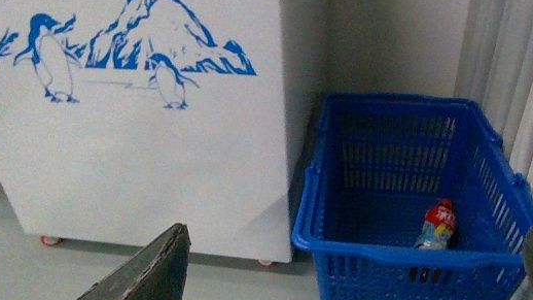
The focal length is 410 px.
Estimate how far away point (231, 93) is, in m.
0.590
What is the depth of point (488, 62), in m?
0.831
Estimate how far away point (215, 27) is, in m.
0.540
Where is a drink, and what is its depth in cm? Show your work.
Location: (437, 224)
Opposite edges: (424, 221), (453, 230)
Apparent span = √((453 − 424)² + (230 − 221)²) = 30 px
Real span ≈ 5.9 cm
Depth = focal length × real span ÷ apparent span = 410 × 5.9 ÷ 30 = 80.6 cm
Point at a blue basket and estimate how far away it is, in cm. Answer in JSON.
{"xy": [401, 282], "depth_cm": 60.0}
